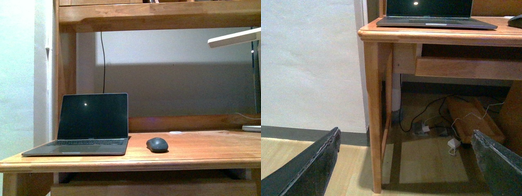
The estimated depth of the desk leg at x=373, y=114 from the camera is 52.5 cm.
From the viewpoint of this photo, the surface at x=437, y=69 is 40.2 cm away.
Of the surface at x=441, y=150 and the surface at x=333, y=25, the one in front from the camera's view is the surface at x=333, y=25.
